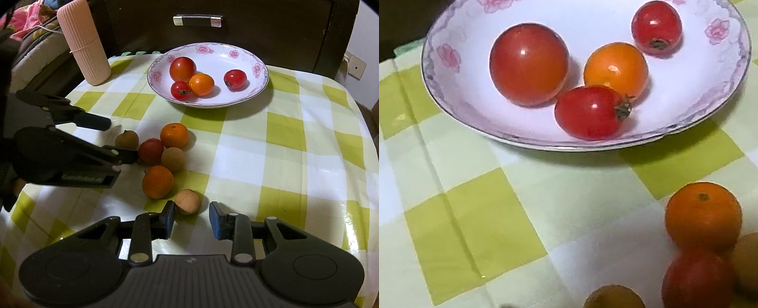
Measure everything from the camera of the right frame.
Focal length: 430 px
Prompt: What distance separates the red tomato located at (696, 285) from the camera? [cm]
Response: 15.0 cm

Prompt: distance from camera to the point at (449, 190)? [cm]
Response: 21.6 cm

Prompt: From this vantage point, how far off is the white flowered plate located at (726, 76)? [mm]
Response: 211 mm

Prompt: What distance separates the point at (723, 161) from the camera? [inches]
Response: 8.4 in

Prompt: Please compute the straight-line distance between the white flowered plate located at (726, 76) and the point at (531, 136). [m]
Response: 0.105 m

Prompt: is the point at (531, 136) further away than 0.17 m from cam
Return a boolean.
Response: true

